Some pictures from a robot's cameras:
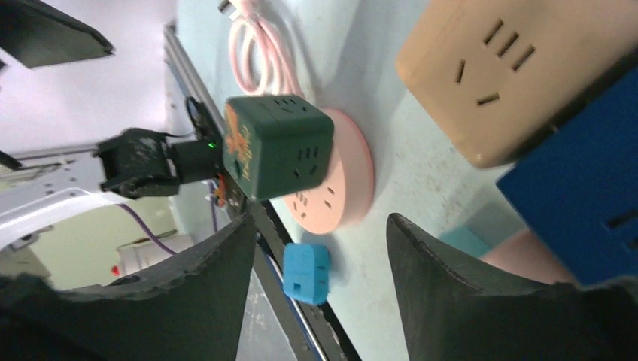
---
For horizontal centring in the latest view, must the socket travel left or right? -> left
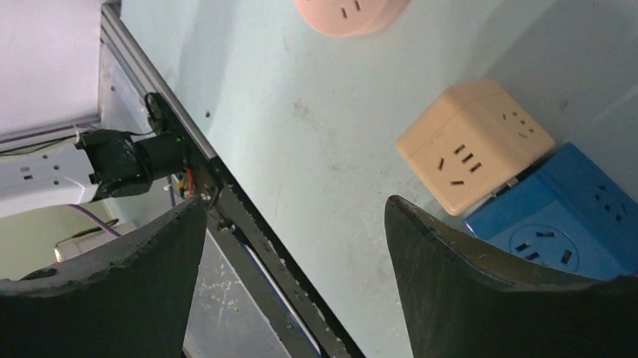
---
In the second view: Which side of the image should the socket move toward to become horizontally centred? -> left
